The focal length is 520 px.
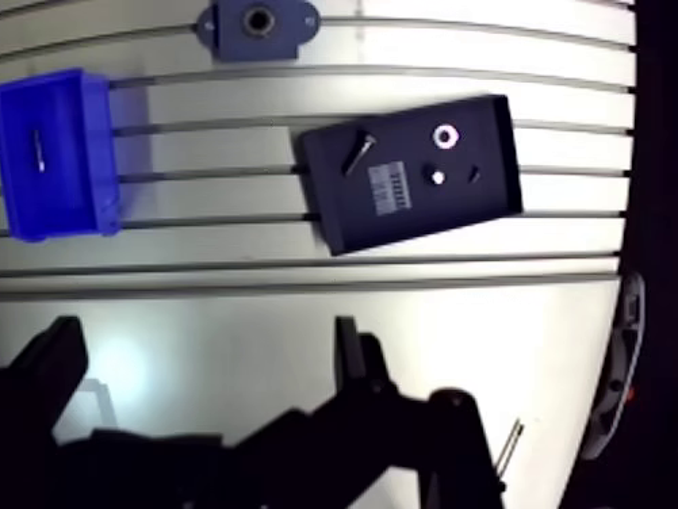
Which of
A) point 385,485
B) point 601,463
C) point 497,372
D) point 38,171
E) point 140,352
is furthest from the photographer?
point 601,463

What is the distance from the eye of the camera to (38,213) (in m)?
0.480

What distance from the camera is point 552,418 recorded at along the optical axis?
0.635 meters

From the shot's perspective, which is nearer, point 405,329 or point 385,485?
point 405,329

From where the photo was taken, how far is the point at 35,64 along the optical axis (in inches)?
17.91

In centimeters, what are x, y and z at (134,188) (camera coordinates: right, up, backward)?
(-21.2, 7.0, -51.0)

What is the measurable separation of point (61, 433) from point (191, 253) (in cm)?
31.9

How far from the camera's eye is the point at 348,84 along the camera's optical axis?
49.6 cm

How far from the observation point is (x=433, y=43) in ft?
1.603

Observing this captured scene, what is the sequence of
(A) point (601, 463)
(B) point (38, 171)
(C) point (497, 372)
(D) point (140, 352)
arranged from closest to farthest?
1. (B) point (38, 171)
2. (D) point (140, 352)
3. (C) point (497, 372)
4. (A) point (601, 463)

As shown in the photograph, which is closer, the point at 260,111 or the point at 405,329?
the point at 260,111

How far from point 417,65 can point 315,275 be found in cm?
24.6

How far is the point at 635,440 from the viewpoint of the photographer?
74.92 inches

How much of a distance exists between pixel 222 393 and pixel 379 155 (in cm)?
32.1

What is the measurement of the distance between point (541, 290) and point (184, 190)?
41.4 cm

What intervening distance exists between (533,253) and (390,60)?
0.271 meters

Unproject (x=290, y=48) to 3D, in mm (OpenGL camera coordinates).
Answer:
(-43, 193, -458)

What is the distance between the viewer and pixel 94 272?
537 mm

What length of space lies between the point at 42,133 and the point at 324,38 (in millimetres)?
311

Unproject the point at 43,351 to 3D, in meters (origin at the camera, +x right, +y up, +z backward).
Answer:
(-0.086, -0.028, -0.132)

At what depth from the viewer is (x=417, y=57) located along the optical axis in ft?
1.613

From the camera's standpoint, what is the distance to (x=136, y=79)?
1.562ft
